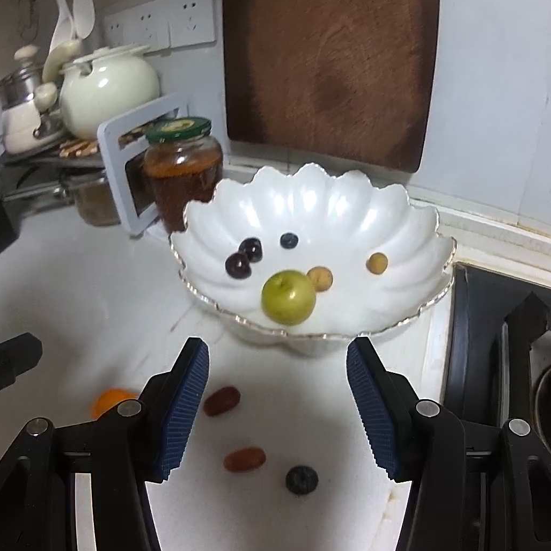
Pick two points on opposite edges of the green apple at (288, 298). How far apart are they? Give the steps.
Actual size ≈ 4.8 cm
Endpoints: (261, 298), (316, 298)
Apparent size = 316 − 261 = 55 px
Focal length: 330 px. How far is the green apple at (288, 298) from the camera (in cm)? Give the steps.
Depth = focal length × actual size / apparent size = 330 × 4.8 / 55 = 28.8 cm
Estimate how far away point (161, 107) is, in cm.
41.5
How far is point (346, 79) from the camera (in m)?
0.339
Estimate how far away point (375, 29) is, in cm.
28.9
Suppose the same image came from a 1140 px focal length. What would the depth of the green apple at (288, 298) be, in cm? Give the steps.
Depth = focal length × actual size / apparent size = 1140 × 4.8 / 55 = 99.5 cm
